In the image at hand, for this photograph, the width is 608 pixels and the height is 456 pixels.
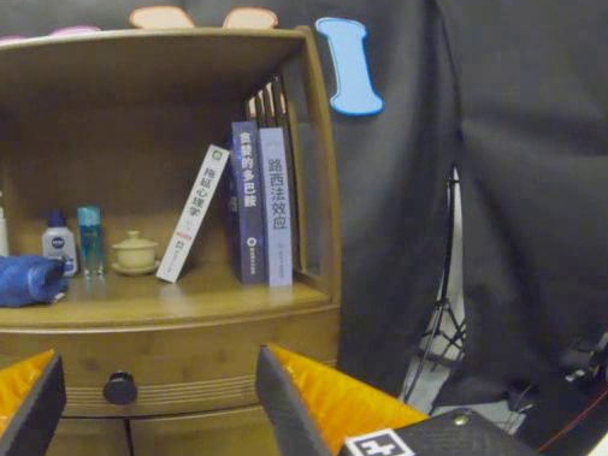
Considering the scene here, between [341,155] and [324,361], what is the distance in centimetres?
62.1

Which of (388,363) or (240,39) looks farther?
(388,363)

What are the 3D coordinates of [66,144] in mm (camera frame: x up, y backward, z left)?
(187, -646, 449)

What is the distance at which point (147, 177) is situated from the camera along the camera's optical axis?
0.718m

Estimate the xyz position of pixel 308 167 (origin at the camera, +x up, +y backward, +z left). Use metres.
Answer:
(0.109, -0.630, -0.010)

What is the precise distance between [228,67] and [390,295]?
80.5 cm

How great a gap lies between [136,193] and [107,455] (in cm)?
54.6

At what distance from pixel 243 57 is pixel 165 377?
51.2 cm

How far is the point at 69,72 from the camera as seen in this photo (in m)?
0.459

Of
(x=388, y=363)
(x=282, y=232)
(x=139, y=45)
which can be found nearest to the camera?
(x=139, y=45)

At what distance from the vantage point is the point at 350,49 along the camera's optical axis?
973mm

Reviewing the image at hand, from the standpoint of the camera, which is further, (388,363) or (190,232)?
(388,363)

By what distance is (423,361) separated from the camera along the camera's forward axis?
1298mm

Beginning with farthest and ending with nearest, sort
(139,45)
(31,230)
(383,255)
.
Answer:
(383,255)
(31,230)
(139,45)

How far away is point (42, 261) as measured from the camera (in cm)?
44.2

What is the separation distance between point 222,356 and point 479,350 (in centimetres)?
107.7

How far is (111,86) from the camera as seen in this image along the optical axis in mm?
553

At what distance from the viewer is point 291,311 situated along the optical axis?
47.0 centimetres

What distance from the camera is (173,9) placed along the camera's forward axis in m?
0.770

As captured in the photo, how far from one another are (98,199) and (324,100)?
48.5 centimetres

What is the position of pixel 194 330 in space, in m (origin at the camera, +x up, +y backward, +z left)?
(-0.132, -0.415, 0.115)

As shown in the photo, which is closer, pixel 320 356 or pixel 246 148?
pixel 320 356

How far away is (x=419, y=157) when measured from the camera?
1077 millimetres
